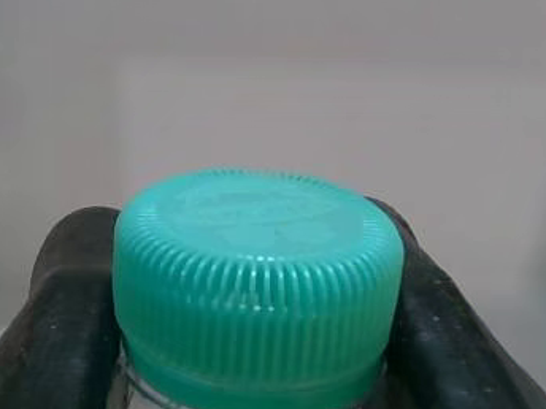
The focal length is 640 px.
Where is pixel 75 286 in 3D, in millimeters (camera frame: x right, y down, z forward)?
(-21, 9, 67)

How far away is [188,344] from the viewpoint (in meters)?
0.061

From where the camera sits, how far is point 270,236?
0.064 m

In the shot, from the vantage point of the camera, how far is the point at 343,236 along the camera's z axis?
6.6cm

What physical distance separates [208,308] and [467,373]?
2.5 cm

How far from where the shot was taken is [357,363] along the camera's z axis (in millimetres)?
65

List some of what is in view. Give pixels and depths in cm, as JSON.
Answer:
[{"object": "teal cap", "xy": [257, 270], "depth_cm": 5.9}]

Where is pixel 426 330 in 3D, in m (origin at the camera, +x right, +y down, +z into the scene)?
(0.015, 0.013, 0.068)

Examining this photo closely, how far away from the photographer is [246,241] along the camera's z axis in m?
0.063

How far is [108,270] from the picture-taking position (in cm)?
7.1

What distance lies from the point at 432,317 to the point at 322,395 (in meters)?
0.014

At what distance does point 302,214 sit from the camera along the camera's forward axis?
70mm

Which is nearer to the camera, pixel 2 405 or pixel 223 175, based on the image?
pixel 2 405

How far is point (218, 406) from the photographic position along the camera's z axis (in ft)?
0.207

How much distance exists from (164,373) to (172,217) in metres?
0.016

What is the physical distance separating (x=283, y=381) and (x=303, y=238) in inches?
0.54
